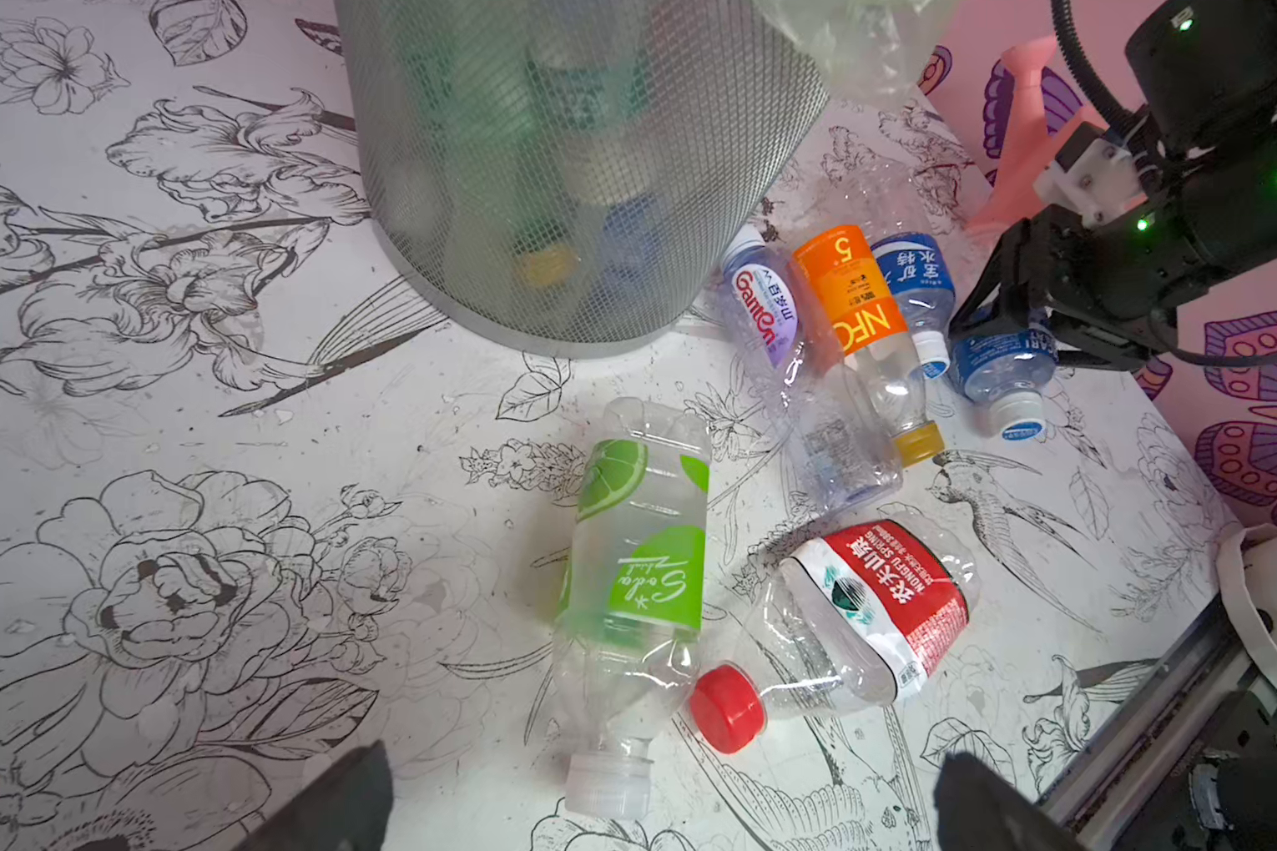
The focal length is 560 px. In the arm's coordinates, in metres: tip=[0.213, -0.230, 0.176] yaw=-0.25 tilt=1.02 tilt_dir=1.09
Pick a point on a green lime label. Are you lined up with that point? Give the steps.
Green lime label: at (655, 591)
Spot straight below the gripper: (519, 794)
Gap right in the image: about 0.037 m
Gap up in the image: about 0.067 m
Image right, in the arm's axes = (cos(yaw), sin(yaw)) = (cos(-0.25), sin(-0.25)) = (0.969, -0.247)
Image up, in the arm's axes = (-sin(yaw), cos(yaw)) = (0.247, 0.969)
Move = gap right * image right + gap up * image up = 0.037 * (0.969, -0.247) + 0.067 * (0.247, 0.969) = (0.052, 0.056) m
Goal = tip + move = (0.213, -0.230) + (0.052, 0.056) = (0.265, -0.174) m
Distance to move = sqrt(0.052^2 + 0.056^2) = 0.076 m
Lined up (within 0.02 m)? 0.076 >= 0.02, so no
